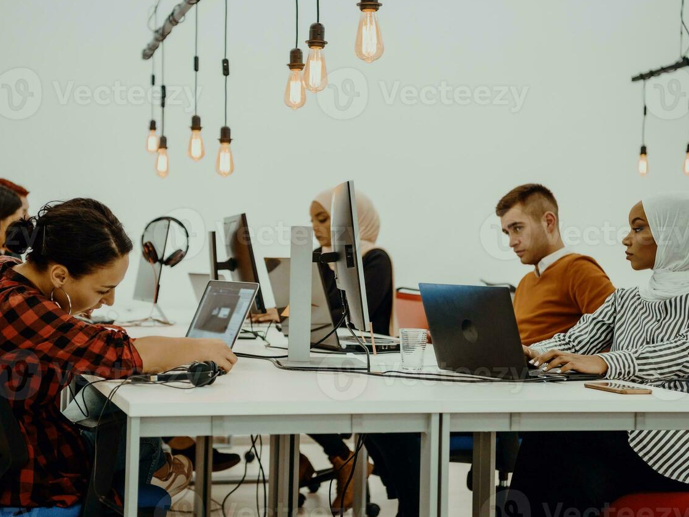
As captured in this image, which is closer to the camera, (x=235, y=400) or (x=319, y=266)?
(x=235, y=400)

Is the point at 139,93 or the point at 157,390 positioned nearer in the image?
the point at 157,390

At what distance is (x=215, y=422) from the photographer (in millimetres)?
1494

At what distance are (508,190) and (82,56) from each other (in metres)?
2.92

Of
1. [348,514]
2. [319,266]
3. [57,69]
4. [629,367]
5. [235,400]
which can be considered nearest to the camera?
[235,400]

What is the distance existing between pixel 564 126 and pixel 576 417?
4203 mm

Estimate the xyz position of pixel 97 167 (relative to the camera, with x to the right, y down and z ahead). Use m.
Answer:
(-1.57, -0.58, 5.05)

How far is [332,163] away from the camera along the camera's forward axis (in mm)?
5285

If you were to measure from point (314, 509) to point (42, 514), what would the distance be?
185 cm

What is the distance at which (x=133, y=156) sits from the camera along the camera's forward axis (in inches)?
200

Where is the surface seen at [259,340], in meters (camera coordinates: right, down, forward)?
(-0.30, 0.29, 2.83)

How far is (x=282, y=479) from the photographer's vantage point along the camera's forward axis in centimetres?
254

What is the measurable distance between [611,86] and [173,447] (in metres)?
3.83

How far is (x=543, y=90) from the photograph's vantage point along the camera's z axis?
5.48 metres

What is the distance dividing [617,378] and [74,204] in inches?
52.8

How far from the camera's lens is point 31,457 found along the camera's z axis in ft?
5.23

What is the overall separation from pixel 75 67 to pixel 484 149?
8.99 feet

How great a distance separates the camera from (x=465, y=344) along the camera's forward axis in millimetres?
1905

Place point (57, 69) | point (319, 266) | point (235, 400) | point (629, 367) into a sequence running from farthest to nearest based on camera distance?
point (57, 69) → point (319, 266) → point (629, 367) → point (235, 400)

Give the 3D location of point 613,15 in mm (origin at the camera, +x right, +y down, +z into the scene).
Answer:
(1869, -1688, 5548)

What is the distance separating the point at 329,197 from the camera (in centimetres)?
354

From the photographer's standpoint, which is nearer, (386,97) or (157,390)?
(157,390)

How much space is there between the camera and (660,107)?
5.62 meters
